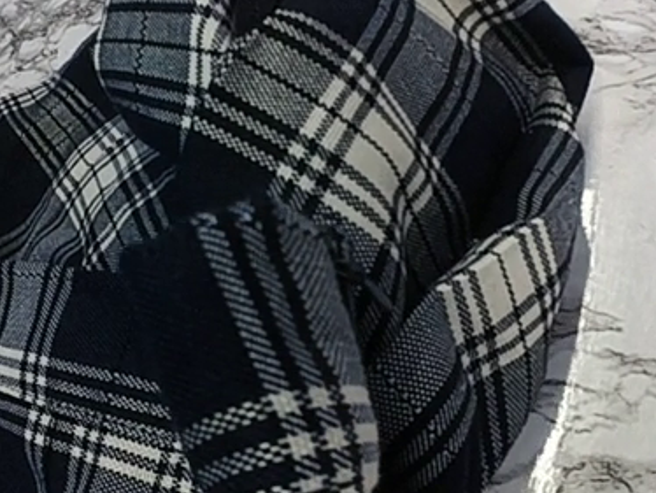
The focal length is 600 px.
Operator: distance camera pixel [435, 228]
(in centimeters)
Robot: 15.6
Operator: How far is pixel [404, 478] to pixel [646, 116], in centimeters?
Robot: 16.8
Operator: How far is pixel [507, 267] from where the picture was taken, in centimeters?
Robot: 15.5
